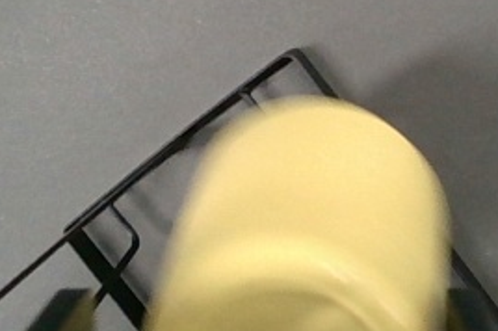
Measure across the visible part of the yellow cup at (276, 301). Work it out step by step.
Real size ≈ 5.8 cm
Edge pixels: (160, 286), (440, 324)
Size in the image = √((440 − 160)² + (324 − 286)²) = 283 px
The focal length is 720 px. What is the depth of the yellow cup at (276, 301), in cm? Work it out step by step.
Distance = focal length × real size ÷ size in the image = 720 × 5.8 ÷ 283 = 14.8 cm
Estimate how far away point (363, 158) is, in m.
0.17
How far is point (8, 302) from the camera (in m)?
0.33
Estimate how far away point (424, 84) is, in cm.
27.9
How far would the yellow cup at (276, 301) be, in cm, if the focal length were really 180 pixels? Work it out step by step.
Distance = focal length × real size ÷ size in the image = 180 × 5.8 ÷ 283 = 3.7 cm
